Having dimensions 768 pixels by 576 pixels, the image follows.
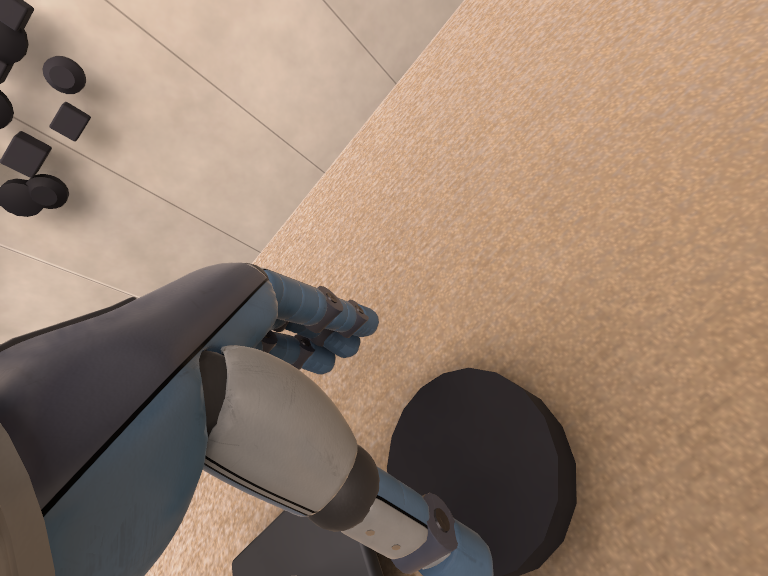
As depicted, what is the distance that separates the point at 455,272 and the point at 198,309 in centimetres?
17.2

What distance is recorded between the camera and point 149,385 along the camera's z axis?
62mm

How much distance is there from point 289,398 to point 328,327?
79 mm

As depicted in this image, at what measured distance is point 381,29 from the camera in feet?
3.15

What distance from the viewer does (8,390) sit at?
52 millimetres

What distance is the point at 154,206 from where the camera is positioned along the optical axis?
100.2cm

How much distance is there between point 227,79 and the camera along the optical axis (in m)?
0.91

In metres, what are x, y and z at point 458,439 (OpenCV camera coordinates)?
(0.032, 0.064, 0.169)

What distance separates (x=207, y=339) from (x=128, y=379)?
20 mm

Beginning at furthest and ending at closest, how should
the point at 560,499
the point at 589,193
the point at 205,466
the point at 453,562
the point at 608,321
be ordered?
the point at 589,193
the point at 608,321
the point at 560,499
the point at 453,562
the point at 205,466

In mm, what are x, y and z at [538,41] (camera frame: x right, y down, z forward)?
(105, -168, 272)

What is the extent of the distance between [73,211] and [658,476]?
46.53 inches

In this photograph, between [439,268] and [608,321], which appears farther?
[439,268]

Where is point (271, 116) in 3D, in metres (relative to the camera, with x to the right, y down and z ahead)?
(-0.277, -0.422, 0.982)

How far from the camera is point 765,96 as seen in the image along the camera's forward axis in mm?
162

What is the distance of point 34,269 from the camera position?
3.229 feet

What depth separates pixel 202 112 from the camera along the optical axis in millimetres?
924

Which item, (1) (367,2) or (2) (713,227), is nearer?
(2) (713,227)

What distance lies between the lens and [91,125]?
33.98 inches

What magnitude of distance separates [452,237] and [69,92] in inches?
34.71

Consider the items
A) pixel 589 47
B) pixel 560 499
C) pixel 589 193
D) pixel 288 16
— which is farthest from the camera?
pixel 288 16

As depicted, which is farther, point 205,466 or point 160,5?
point 160,5

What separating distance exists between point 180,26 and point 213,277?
978 millimetres
